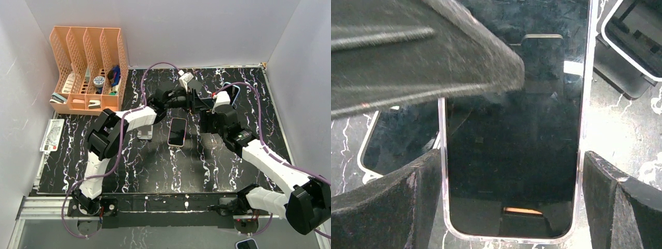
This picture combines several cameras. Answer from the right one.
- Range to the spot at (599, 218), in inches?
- 4.2 in
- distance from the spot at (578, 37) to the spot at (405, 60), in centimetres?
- 7.7 cm
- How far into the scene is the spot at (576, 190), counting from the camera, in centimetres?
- 14.4 cm
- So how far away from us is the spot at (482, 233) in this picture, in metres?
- 0.159 m
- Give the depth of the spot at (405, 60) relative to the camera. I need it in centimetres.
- 9.4 cm
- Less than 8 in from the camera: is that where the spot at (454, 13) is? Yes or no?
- yes
